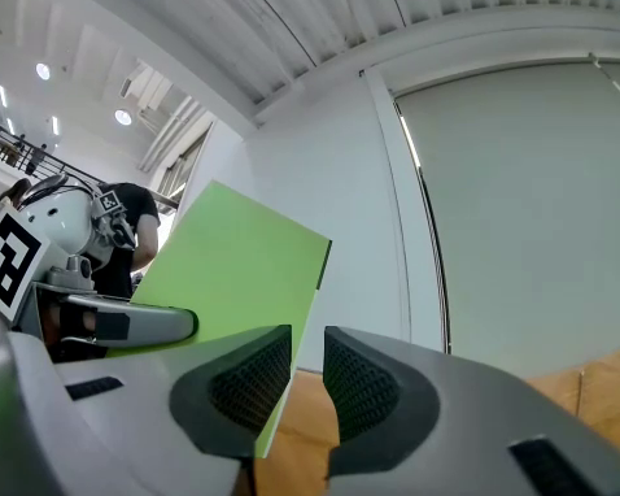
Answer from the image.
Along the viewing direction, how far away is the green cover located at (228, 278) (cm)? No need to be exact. 18 centimetres.
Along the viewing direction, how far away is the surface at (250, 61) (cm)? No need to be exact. 108 centimetres.
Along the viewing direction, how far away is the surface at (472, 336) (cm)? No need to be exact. 54 centimetres.
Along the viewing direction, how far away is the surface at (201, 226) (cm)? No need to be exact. 18 centimetres.
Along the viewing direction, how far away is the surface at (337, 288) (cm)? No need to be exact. 74 centimetres.
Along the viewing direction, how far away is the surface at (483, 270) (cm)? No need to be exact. 58 centimetres.
